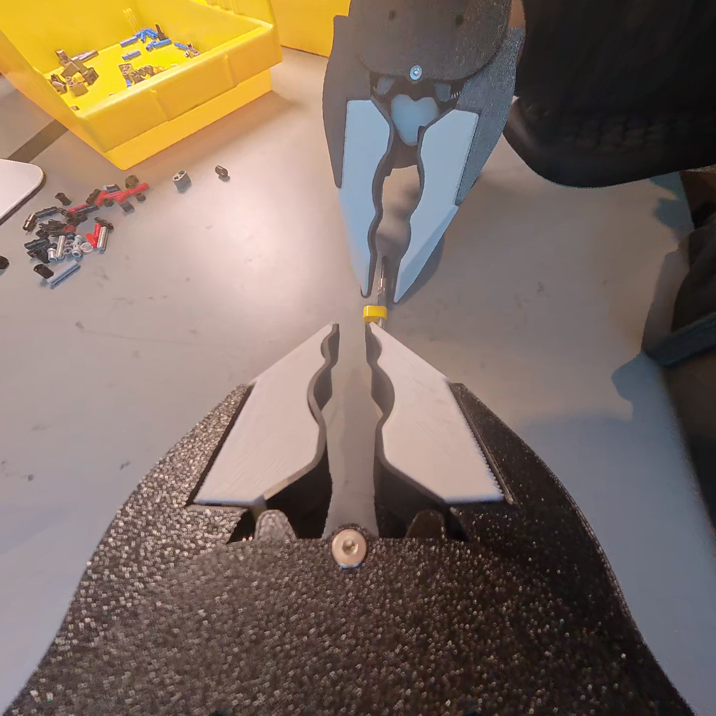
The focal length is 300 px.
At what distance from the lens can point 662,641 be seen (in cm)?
12.3

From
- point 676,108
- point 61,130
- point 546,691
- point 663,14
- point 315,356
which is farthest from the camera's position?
point 61,130

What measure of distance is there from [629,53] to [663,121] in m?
0.062

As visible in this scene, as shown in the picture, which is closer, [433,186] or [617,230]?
[433,186]

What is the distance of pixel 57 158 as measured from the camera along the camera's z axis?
0.296 meters

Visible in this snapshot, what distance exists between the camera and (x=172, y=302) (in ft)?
0.697

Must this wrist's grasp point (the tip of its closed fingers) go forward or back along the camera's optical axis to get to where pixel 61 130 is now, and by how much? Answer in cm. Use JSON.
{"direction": "forward", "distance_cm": 16.8}

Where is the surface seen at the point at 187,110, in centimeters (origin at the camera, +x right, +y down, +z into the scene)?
(-15.6, -22.5, 27.3)

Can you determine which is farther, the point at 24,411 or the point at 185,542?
the point at 24,411

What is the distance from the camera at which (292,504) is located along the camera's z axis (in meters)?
0.068

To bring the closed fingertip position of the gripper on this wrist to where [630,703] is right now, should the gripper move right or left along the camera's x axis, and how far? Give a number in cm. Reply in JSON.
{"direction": "right", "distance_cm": 3.4}

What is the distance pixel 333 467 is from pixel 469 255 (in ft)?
0.569

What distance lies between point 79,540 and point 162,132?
1.081 ft

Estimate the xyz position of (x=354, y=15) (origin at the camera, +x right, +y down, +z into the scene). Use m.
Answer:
(-0.002, -0.161, 0.141)

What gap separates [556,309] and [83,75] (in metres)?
0.554

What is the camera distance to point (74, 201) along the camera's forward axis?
0.267 m

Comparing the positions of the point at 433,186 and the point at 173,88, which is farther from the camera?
the point at 173,88

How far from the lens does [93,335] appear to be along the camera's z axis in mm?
203

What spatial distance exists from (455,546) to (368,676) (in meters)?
0.023

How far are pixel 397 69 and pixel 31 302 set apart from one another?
28.3 centimetres

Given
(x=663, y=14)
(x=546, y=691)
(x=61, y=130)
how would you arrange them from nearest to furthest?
1. (x=546, y=691)
2. (x=663, y=14)
3. (x=61, y=130)

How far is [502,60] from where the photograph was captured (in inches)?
5.47

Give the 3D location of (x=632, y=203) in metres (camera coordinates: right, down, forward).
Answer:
(0.213, -0.120, 0.234)

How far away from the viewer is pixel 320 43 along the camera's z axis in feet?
1.159

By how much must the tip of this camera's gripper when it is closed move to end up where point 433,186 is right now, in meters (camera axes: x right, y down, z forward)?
(0.041, -0.078, 0.009)

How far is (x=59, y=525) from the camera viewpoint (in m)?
0.152

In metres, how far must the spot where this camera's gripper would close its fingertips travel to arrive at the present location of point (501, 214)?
0.170
